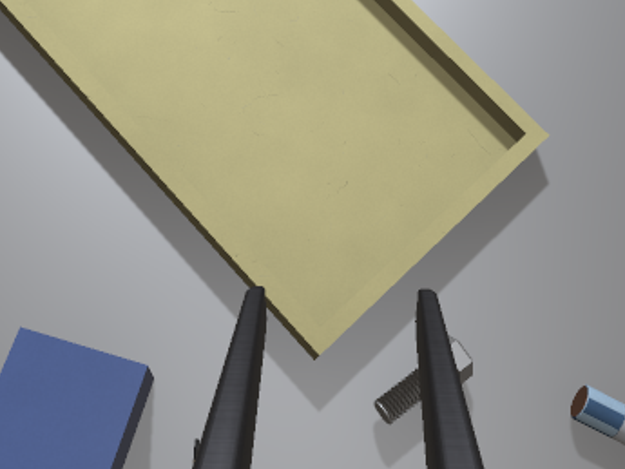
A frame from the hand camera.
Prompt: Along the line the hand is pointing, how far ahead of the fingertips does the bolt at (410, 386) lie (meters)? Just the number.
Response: 0.063

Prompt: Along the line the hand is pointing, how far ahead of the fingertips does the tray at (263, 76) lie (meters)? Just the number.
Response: 0.141

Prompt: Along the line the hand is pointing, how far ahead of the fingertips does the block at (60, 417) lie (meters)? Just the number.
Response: 0.033

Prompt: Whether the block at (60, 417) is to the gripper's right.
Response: nope

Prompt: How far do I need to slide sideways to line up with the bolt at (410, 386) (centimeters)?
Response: right: 1.8

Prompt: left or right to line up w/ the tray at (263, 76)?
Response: left

